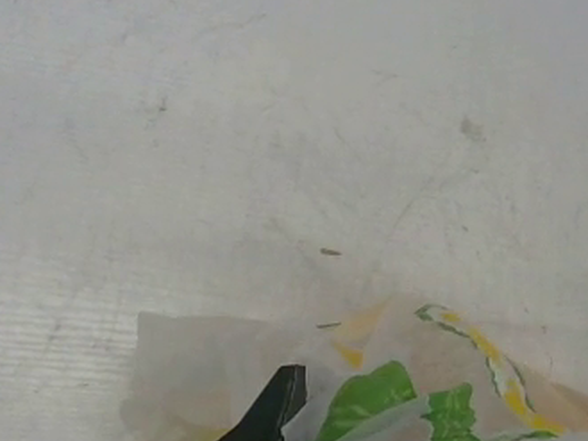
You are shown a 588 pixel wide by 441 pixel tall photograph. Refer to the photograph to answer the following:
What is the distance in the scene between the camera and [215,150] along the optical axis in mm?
407

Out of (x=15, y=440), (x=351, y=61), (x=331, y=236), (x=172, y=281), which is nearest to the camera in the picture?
(x=15, y=440)

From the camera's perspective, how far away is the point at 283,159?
417 millimetres

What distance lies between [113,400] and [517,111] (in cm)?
31.3

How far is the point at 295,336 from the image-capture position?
15.30 inches

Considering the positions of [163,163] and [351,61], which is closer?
[163,163]

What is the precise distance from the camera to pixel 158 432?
35.5 cm

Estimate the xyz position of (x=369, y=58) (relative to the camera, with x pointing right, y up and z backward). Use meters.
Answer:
(0.047, 0.100, -0.451)

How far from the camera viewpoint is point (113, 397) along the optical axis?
355mm

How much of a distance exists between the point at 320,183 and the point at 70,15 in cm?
16.6

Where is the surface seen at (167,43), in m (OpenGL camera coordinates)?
(-0.072, 0.099, -0.418)

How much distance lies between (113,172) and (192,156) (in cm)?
4.4

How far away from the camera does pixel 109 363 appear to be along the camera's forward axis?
35.9 centimetres

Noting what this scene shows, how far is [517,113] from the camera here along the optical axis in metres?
0.470

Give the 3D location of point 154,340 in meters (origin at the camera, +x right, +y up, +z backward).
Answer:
(-0.073, -0.063, -0.369)

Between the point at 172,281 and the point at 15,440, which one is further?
the point at 172,281

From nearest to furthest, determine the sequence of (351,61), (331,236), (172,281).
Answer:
(172,281) → (331,236) → (351,61)

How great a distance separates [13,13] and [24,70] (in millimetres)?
34

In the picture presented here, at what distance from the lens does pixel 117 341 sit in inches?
14.31

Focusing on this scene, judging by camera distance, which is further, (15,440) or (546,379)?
(546,379)

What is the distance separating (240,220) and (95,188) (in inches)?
3.10

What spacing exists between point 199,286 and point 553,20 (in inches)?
12.34

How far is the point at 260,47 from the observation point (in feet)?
1.423
